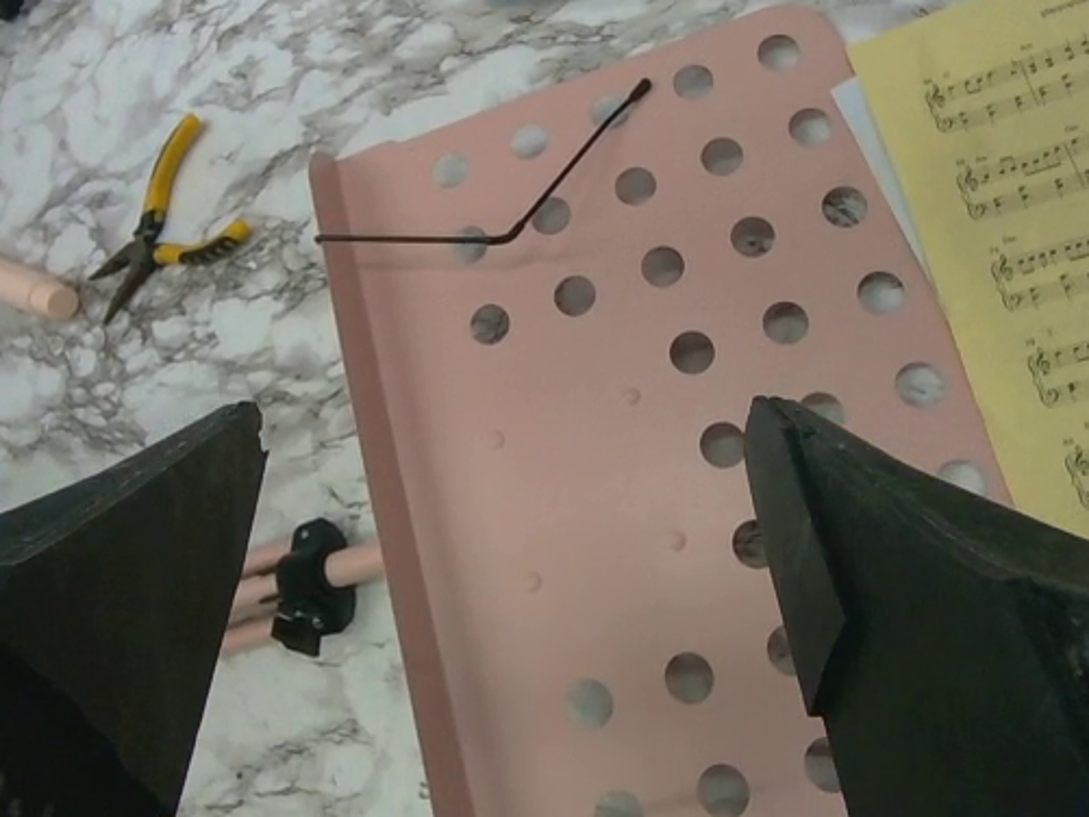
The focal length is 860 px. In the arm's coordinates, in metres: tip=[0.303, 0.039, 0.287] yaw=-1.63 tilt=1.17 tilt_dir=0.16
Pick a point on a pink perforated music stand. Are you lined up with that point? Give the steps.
Pink perforated music stand: pixel (557, 383)
Going straight down, the gripper lands at: (807, 480)
Error right in the picture ≈ -0.099 m
Error up in the picture ≈ 0.045 m
Picture right, in the arm's axes = (cos(yaw), sin(yaw)) = (cos(-1.63), sin(-1.63)) = (-0.059, -0.998)
Picture up, in the arm's axes = (-sin(yaw), cos(yaw)) = (0.998, -0.059)
Move = error right * picture right + error up * picture up = -0.099 * (-0.059, -0.998) + 0.045 * (0.998, -0.059) = (0.051, 0.096) m
Goal = tip + move = (0.303, 0.039) + (0.051, 0.096) = (0.354, 0.135) m
Length of the move = sqrt(0.051^2 + 0.096^2) = 0.109 m
Lined up (within 0.02 m)? 0.109 >= 0.02, so no
